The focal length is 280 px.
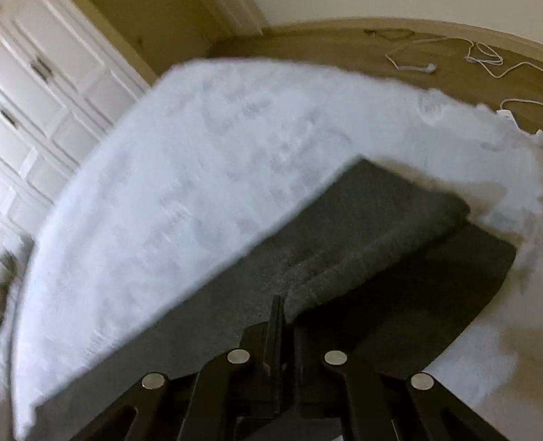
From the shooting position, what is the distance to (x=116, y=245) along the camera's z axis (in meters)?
0.382

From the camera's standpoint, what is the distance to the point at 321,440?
0.352 feet

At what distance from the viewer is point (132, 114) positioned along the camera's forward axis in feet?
3.632

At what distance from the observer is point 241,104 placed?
402 millimetres

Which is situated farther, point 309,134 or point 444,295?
point 309,134

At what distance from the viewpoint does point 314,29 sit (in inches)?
71.70

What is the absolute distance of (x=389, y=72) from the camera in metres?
1.010

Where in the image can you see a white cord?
(511, 68)

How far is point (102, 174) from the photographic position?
2.442 feet

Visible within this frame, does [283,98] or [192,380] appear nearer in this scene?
[192,380]

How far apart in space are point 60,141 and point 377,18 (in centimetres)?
237.8

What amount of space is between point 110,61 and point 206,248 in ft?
6.833

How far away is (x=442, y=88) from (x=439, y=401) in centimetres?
108.5

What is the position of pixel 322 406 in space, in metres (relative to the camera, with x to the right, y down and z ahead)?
(0.013, 0.051, 0.063)

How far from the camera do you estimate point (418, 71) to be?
0.910 meters

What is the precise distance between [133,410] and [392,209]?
0.520 feet

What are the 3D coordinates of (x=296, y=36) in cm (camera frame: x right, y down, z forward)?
(17.7, -151.3, 191.7)
